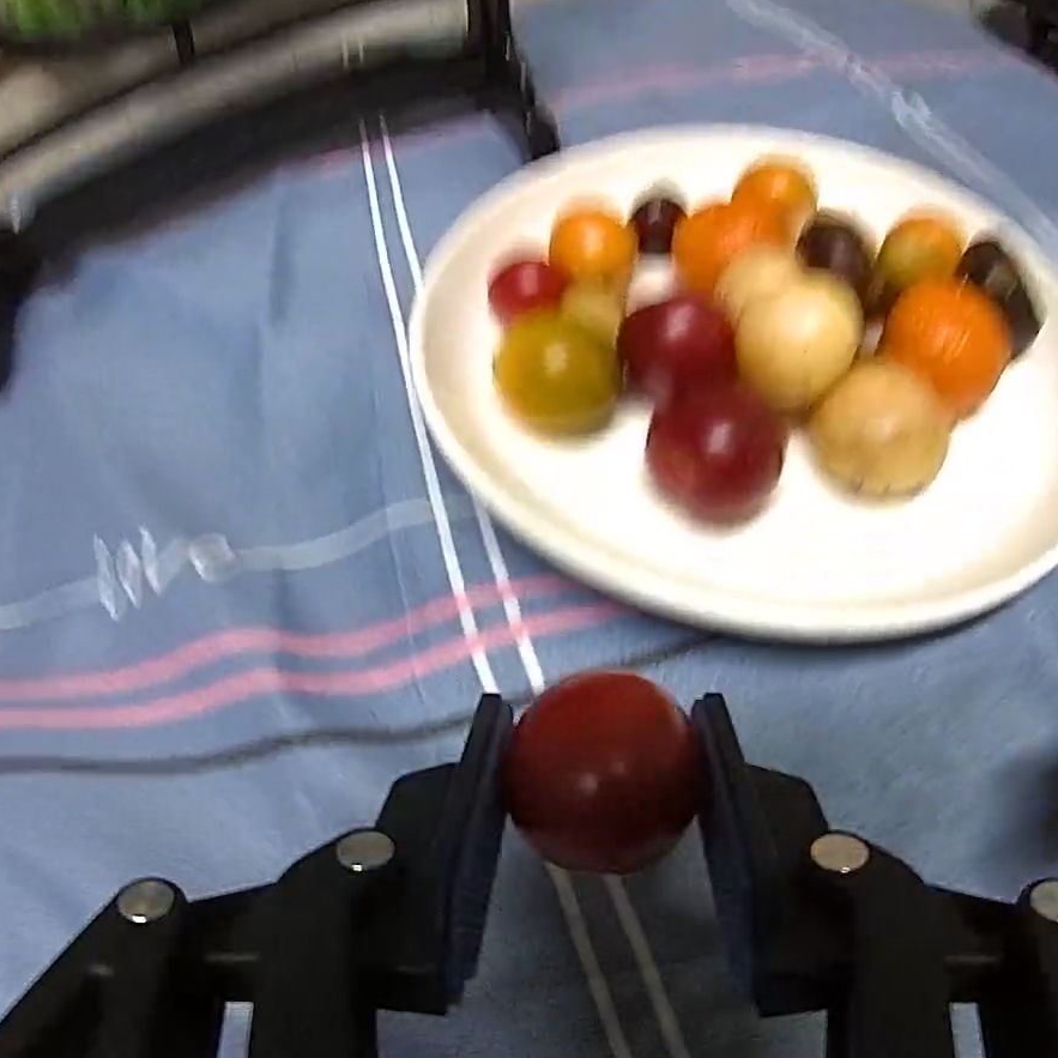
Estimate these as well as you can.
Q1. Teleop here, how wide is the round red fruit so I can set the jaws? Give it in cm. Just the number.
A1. 3.1

